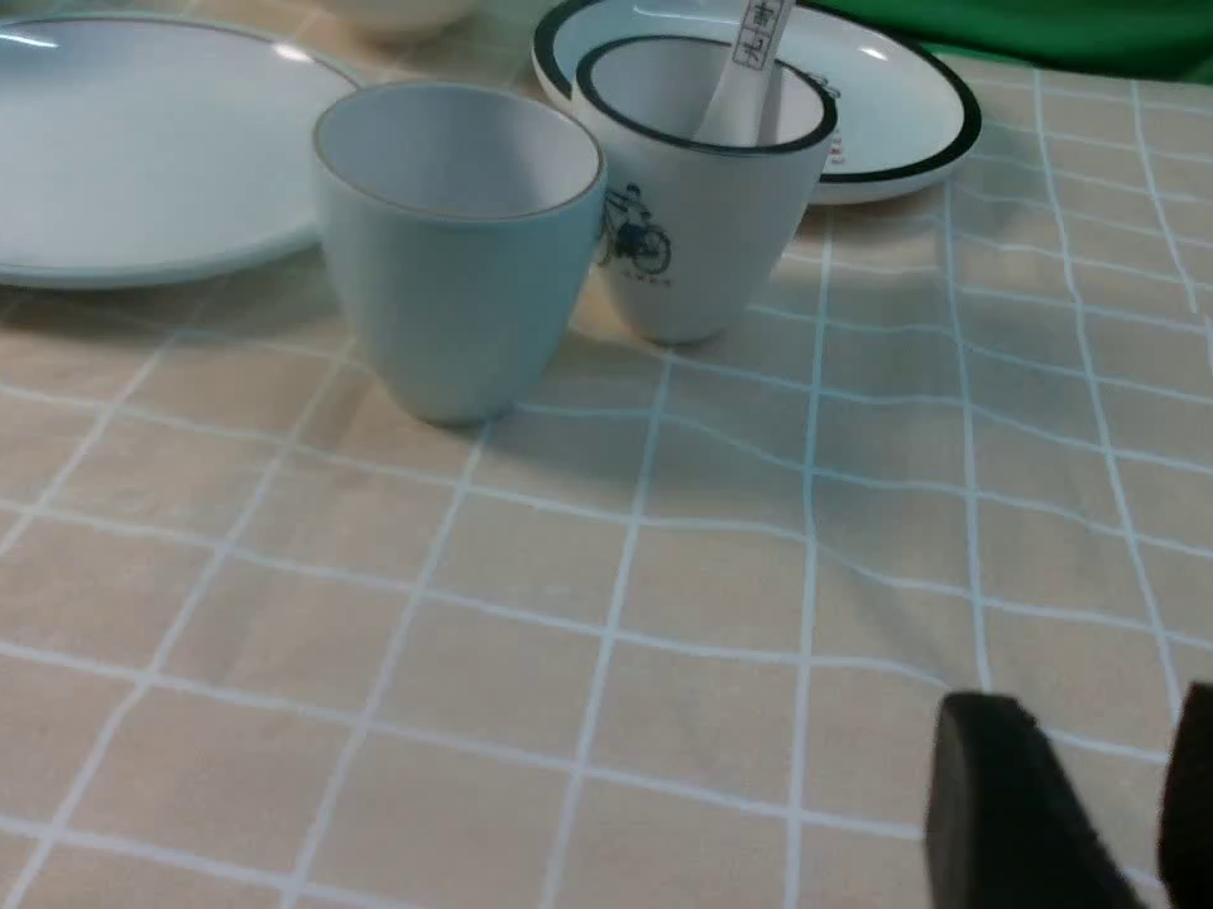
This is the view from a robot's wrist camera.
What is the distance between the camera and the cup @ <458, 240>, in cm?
27.2cm
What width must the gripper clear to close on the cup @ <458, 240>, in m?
0.069m
